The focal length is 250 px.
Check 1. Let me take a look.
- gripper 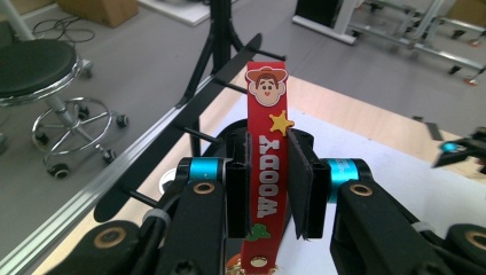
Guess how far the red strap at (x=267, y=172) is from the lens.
4.0 in.
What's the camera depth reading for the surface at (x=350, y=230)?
2.5 in.
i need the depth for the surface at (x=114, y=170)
43.3 in.
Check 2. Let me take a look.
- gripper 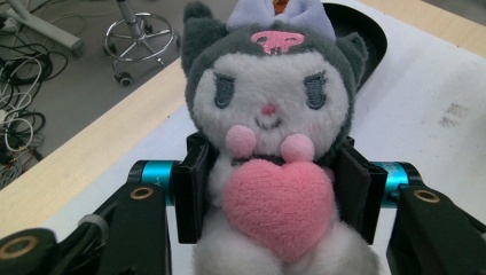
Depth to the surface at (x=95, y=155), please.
12.6 in.
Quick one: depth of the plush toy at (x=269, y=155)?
3.1 in.
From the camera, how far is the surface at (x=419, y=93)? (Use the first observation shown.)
59.7 in.
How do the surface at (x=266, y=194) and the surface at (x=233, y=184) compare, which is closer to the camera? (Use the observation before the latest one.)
The surface at (x=233, y=184).
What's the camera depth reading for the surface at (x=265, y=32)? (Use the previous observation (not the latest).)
73.1 in.
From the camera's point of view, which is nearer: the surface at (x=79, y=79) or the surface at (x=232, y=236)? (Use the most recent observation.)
The surface at (x=232, y=236).
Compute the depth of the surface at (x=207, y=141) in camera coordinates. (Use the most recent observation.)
3.5 in.
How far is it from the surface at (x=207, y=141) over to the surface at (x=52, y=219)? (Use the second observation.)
11.0 in.
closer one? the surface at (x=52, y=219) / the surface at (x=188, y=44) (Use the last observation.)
The surface at (x=188, y=44).
